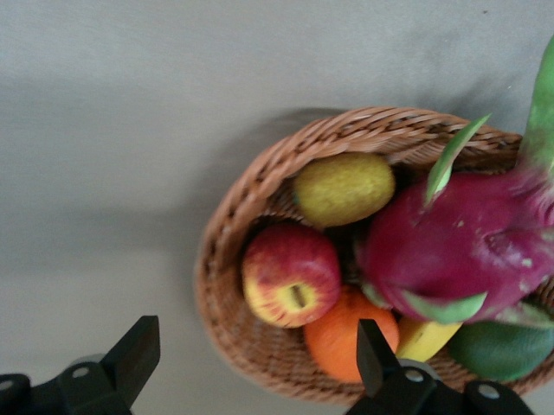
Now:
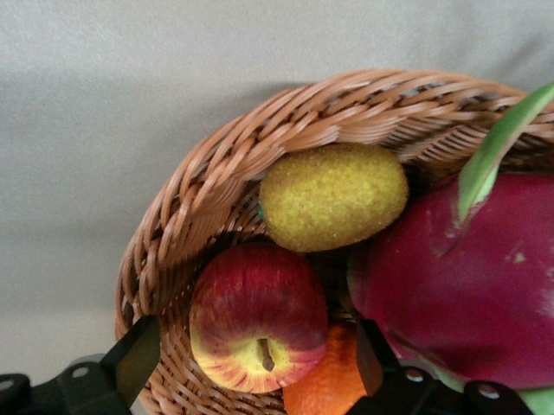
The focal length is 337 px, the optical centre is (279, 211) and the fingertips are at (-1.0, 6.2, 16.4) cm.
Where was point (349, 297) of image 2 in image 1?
[355, 260]
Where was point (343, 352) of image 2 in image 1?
[351, 300]
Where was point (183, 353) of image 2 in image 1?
[237, 301]
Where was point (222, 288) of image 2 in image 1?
[270, 251]
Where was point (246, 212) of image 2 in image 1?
[278, 201]
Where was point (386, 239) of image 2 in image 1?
[381, 217]
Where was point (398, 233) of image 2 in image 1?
[388, 213]
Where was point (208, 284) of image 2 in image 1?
[259, 249]
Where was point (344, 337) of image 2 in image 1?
[352, 291]
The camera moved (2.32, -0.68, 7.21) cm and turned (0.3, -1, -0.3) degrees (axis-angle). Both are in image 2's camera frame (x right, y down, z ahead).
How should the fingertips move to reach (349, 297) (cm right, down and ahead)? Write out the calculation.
Match in image 1: (355, 260)
Lens distortion: small
Corrected for the turn = (355, 260) rotated by (-0.3, 1, 0.3) degrees = (361, 262)
Shift in y = 262 - 297 = -35 px
Pixels from centre = 262 - 211 = 51 px
Depth = (focal length * move down - pixels from centre * move ahead) / shift = (337 * (-0.68) - 51 * 7.21) / (-35) = (-229.16 - 367.71) / (-35) = -596.87 / (-35) = 17.1 cm
Right of the camera = (x - centre x) * depth / focal length = (349 - 279) * 17.1 / 337 = 3.6 cm
Down from the camera = (y - centre y) * depth / focal length = (297 - 211) * 17.1 / 337 = 4.4 cm
From the fingertips = (right, down, depth) - fingertips = (3.6, 4.4, 17.1) - (-1.0, 6.2, 16.4) = (4.6, -1.8, 0.7) cm
Between the fingers? maybe
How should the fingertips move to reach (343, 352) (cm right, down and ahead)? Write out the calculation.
Match in image 1: (351, 300)
Lens distortion: small
Corrected for the turn = (351, 300) rotated by (-0.3, 1, 0.3) degrees = (357, 303)
Shift in y = 303 - 352 = -49 px
Pixels from centre = 303 - 211 = 92 px
Depth = (focal length * move down - pixels from centre * move ahead) / shift = (337 * (-0.68) - 92 * 7.21) / (-49) = (-229.16 - 663.32) / (-49) = -892.48 / (-49) = 18.2 cm
Right of the camera = (x - centre x) * depth / focal length = (343 - 279) * 18.2 / 337 = 3.5 cm
Down from the camera = (y - centre y) * depth / focal length = (352 - 211) * 18.2 / 337 = 7.6 cm
From the fingertips = (right, down, depth) - fingertips = (3.5, 7.6, 18.2) - (-1.0, 6.2, 16.4) = (4.5, 1.4, 1.8) cm
Between the fingers? no
